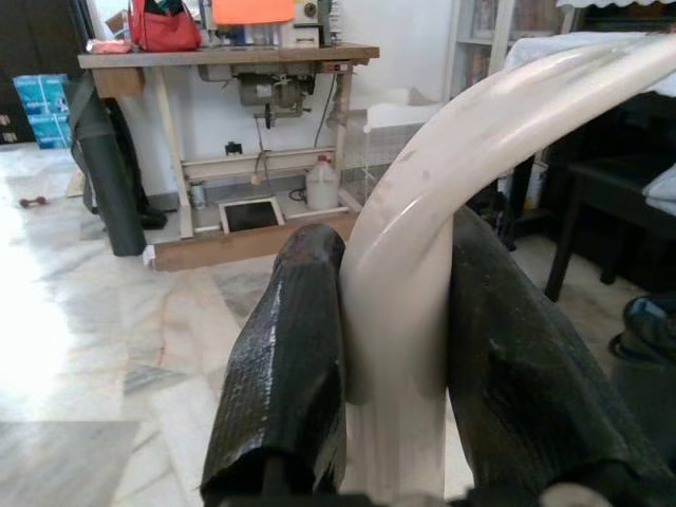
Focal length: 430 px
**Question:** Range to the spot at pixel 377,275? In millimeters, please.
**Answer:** 65

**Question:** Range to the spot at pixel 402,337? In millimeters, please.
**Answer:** 70

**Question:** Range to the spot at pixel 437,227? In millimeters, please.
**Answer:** 62

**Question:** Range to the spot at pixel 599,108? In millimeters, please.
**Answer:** 62

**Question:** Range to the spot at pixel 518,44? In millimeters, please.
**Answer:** 1344

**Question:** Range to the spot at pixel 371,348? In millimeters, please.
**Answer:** 72

